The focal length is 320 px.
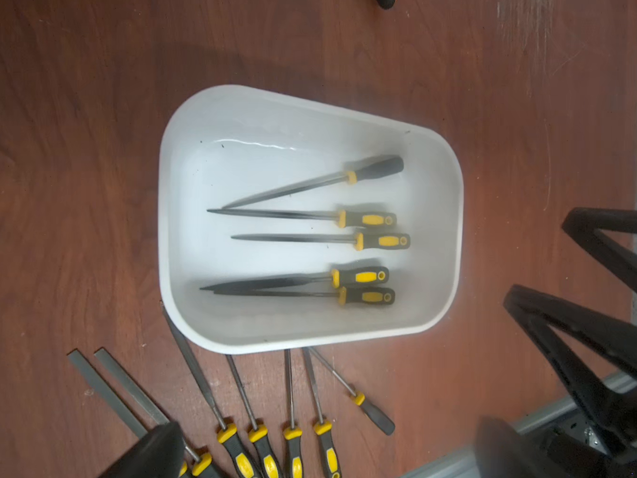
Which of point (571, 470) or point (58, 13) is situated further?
point (571, 470)

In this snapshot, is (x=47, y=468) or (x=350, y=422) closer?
(x=47, y=468)

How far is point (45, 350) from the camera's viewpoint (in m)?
0.229

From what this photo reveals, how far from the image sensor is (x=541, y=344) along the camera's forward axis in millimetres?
161

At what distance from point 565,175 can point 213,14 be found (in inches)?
19.42

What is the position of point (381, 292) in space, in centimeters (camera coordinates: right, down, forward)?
(6.2, 5.0, 31.4)

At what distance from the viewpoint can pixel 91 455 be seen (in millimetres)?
240

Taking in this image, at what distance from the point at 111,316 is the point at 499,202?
0.431m

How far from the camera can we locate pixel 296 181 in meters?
0.294

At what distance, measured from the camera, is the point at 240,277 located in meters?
0.277

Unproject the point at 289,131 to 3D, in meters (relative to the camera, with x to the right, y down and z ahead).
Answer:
(-0.025, -0.085, 0.278)

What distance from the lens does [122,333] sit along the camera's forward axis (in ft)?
0.809

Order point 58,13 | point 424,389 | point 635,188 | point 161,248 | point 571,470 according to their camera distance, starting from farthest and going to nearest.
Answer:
1. point 635,188
2. point 424,389
3. point 571,470
4. point 58,13
5. point 161,248

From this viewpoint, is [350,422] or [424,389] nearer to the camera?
[350,422]

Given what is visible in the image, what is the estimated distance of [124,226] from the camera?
9.67 inches

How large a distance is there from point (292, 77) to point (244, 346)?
0.719 ft

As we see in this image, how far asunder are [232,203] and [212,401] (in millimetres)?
156

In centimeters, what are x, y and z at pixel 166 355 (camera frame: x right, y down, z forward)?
(-12.2, 8.8, 25.9)

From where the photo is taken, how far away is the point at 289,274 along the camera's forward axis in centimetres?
29.3

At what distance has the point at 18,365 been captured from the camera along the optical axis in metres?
0.223

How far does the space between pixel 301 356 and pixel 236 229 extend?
0.422 feet

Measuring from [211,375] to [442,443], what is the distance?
0.963 feet

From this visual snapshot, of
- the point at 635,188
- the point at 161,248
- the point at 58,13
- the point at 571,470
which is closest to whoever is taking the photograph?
the point at 161,248
